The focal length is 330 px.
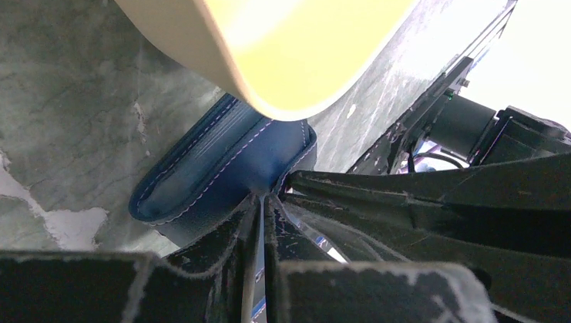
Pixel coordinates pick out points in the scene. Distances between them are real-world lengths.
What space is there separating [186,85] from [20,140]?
4.8 centimetres

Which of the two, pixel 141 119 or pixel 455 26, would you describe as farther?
pixel 455 26

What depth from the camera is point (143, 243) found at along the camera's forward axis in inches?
5.12

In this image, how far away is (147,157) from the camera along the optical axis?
11.0cm

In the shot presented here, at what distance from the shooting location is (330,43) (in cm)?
10.3

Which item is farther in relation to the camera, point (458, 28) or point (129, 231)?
point (458, 28)

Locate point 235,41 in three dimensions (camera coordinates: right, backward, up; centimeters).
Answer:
(-1.6, -10.2, 3.7)

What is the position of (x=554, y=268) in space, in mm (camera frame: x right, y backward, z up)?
(75, -94, -30)

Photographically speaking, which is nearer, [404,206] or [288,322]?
[288,322]

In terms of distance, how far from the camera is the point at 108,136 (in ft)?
0.310

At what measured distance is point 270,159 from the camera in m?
0.142

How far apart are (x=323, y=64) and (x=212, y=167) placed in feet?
0.175

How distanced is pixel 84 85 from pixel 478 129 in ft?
1.288

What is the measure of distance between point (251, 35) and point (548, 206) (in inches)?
4.15

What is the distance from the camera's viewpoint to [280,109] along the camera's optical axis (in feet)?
0.246

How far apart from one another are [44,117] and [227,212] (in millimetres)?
75

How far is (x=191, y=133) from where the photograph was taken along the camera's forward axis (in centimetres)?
11.9

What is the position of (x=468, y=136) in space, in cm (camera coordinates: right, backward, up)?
(20.4, -37.7, 2.8)

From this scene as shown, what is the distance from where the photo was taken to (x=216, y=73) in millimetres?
63

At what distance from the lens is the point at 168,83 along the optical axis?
0.102 meters

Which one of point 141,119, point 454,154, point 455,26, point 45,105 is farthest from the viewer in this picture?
point 454,154

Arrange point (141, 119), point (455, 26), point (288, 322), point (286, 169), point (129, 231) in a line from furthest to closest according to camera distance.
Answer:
point (455, 26) > point (286, 169) > point (129, 231) > point (141, 119) > point (288, 322)
